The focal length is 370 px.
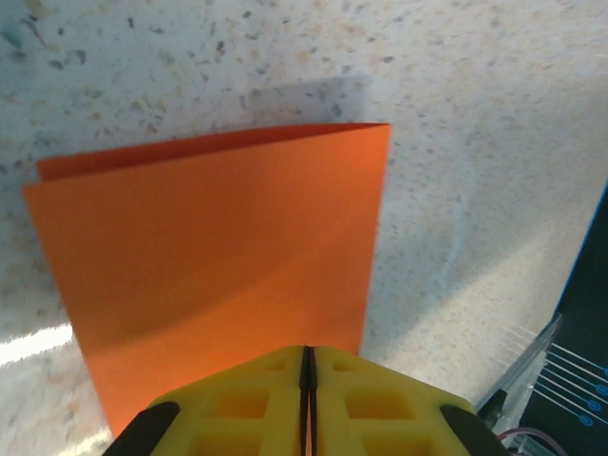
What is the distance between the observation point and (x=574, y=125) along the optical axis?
0.294m

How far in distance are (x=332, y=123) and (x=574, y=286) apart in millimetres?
637

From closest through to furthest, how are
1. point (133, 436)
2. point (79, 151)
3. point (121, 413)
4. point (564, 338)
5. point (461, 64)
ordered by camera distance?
point (133, 436)
point (79, 151)
point (121, 413)
point (461, 64)
point (564, 338)

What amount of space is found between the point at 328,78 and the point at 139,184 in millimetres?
67

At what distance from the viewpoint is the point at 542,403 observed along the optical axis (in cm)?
66.8

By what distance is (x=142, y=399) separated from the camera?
0.332 feet

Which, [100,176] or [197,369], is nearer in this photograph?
[100,176]

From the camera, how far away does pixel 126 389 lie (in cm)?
9.6

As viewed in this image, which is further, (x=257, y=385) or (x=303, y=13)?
(x=303, y=13)

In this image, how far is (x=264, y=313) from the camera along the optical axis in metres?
0.117

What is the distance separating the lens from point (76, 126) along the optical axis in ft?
0.247

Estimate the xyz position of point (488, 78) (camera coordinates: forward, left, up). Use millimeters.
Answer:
(178, -90, 72)

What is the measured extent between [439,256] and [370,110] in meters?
0.114

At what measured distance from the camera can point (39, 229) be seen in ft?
0.228

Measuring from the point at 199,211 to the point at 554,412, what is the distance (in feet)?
2.674

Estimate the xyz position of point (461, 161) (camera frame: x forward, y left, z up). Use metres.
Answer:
(0.189, -0.081, 0.034)

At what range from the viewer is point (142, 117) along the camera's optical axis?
8.3 centimetres

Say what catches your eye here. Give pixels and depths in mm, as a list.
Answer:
- sheet (218, 237): 94 mm
